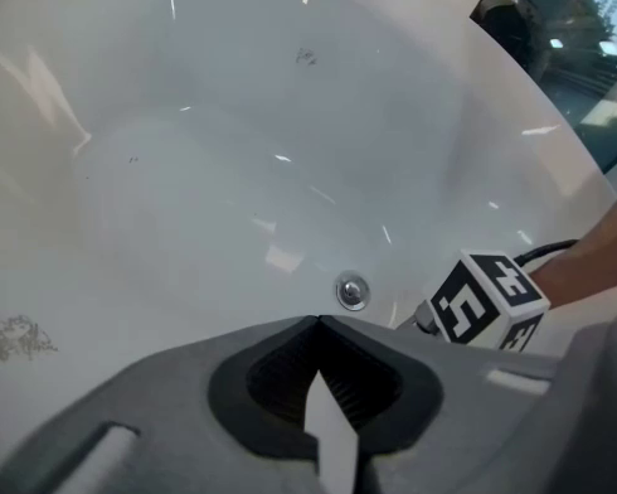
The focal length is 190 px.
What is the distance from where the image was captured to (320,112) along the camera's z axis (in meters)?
0.269

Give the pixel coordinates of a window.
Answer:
(596, 44)

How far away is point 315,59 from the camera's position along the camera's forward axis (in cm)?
22.0

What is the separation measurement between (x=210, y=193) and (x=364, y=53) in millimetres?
344

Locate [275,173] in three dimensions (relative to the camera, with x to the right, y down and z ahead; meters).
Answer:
(-0.060, -0.130, 0.319)

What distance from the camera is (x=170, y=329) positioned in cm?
27.8

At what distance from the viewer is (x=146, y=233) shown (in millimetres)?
284

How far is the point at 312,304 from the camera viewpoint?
322mm

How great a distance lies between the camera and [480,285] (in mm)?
104

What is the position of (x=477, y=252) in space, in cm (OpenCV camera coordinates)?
(13.9, 0.8, 12.4)

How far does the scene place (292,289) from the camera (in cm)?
31.9

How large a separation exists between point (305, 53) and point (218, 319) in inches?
18.09

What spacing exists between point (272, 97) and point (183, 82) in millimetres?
195

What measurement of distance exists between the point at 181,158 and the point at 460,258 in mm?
430

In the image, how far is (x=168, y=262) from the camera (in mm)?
290
